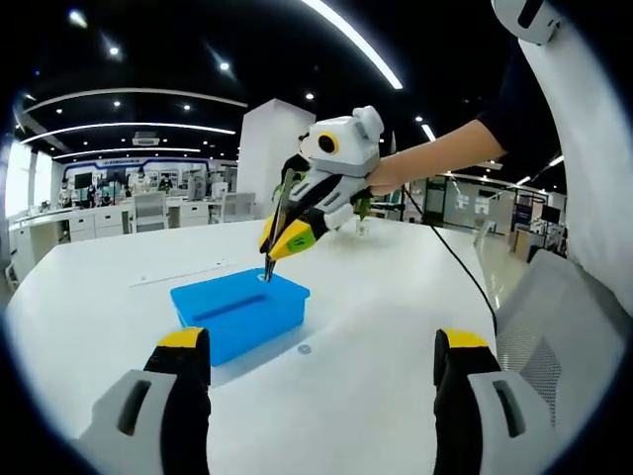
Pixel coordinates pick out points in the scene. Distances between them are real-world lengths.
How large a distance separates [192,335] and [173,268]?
1.417 ft

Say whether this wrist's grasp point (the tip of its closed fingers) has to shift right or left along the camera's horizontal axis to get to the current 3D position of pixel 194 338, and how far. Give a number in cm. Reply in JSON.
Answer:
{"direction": "left", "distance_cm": 6.6}

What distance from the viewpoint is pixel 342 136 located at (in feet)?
0.662

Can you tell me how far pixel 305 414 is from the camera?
136 millimetres

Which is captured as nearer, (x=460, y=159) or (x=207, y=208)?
(x=460, y=159)

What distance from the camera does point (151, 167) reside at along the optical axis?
3928 mm

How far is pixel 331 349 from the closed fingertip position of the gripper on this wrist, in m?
0.142

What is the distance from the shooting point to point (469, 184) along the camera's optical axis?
4.476 metres

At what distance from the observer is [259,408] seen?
0.136 meters

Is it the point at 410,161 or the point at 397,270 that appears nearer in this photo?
the point at 410,161

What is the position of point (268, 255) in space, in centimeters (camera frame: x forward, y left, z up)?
(20.7, 5.3, -1.8)

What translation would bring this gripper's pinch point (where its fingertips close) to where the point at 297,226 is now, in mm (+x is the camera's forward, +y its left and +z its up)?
(89, 27, 70)

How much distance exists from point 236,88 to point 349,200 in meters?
3.925

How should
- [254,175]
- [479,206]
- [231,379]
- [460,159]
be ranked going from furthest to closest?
[479,206]
[254,175]
[460,159]
[231,379]

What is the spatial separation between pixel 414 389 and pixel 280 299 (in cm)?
23.4

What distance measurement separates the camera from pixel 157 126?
3286 millimetres

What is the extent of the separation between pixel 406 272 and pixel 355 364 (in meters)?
0.369

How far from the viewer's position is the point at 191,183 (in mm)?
2803

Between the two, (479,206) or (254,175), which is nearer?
(254,175)

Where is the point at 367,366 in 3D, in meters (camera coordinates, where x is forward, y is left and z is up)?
(0.202, -0.053, -0.147)

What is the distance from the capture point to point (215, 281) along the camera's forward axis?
0.281 meters

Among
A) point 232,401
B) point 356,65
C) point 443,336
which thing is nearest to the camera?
point 443,336

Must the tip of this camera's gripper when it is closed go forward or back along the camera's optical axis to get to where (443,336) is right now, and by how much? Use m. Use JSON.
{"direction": "back", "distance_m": 0.028}

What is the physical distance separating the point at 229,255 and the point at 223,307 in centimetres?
28.5

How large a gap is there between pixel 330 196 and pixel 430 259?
0.569 m

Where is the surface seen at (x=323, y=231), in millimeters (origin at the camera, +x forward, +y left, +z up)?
(217, -3, 7)

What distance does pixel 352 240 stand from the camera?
0.854 m
